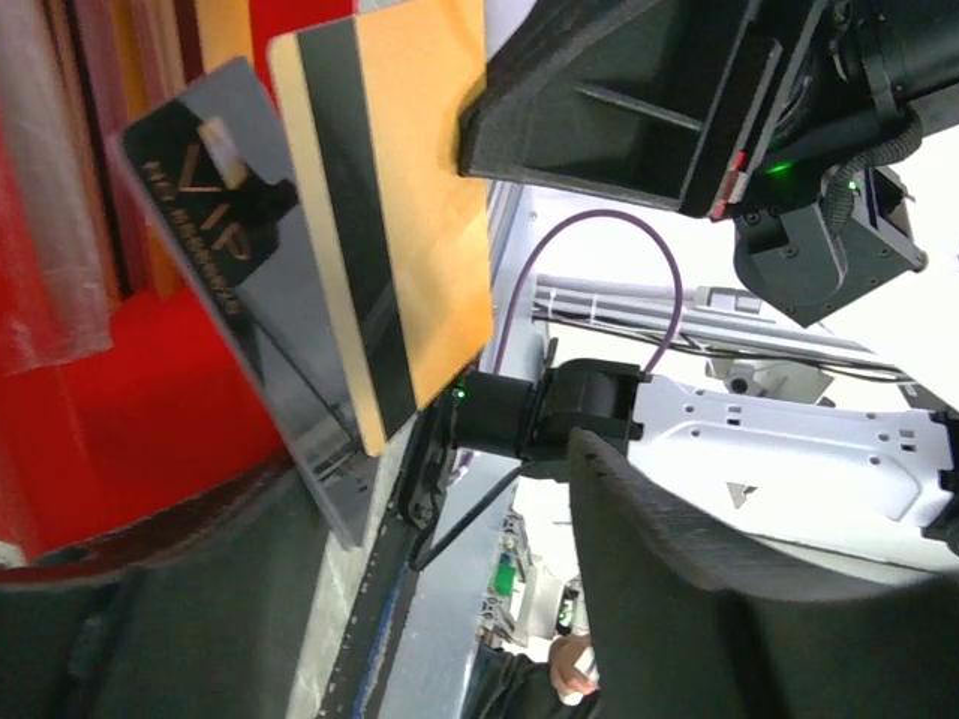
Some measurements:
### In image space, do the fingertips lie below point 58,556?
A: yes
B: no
B: no

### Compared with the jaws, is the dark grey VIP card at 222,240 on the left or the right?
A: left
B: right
A: left

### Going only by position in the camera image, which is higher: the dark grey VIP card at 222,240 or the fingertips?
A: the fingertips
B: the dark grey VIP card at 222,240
B: the dark grey VIP card at 222,240

